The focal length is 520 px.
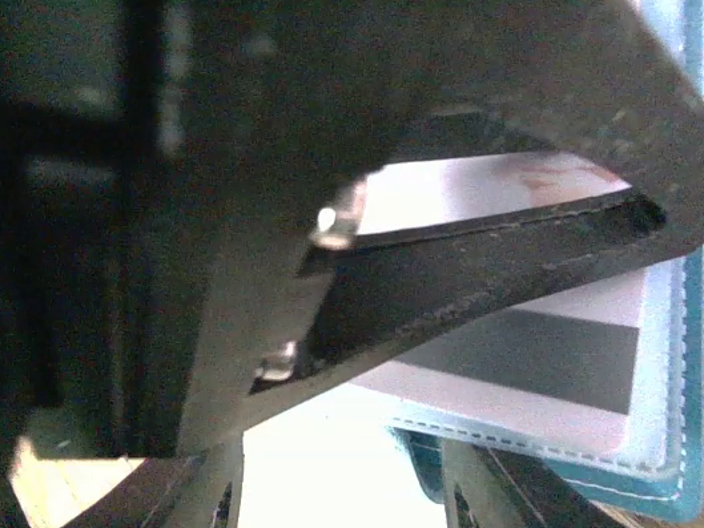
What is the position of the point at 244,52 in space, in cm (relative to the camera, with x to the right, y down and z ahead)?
(-0.4, -0.9, 2.1)

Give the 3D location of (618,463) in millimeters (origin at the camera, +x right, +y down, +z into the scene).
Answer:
(43, 32, 86)

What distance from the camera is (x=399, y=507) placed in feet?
0.408

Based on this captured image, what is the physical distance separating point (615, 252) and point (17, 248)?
65 mm

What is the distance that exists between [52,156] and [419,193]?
88 mm

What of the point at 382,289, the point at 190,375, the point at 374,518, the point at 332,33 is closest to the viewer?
the point at 332,33

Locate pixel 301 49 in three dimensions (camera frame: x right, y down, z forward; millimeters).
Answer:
(-2, -9, 22)

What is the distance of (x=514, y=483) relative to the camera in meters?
0.066

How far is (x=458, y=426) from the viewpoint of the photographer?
3.50 inches

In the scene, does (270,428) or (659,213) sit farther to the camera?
(270,428)

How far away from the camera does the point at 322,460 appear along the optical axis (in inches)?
5.35

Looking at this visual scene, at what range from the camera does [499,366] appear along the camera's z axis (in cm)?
9.1

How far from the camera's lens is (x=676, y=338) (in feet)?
0.286

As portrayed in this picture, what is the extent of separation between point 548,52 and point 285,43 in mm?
18

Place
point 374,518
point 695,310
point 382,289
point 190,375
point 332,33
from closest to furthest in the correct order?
1. point 332,33
2. point 190,375
3. point 382,289
4. point 695,310
5. point 374,518

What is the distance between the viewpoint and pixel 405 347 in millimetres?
64

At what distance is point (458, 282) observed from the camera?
0.064 m

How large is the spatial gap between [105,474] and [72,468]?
2.4 centimetres

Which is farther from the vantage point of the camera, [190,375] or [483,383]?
[483,383]

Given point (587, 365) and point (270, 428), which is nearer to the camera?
point (587, 365)

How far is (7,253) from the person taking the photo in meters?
0.028

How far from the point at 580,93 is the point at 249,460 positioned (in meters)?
0.141

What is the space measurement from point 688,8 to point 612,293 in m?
0.050
